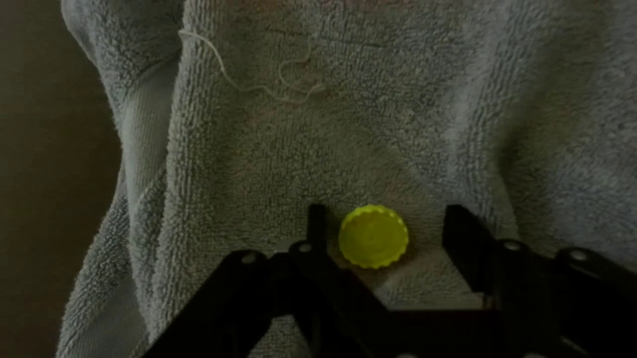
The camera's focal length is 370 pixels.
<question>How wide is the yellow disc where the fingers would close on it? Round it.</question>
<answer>0.03 m or so.</answer>
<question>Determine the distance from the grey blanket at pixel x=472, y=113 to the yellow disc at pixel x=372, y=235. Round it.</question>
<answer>Somewhere around 0.06 m.</answer>
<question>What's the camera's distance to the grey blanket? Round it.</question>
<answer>Depth: 0.14 m.</answer>
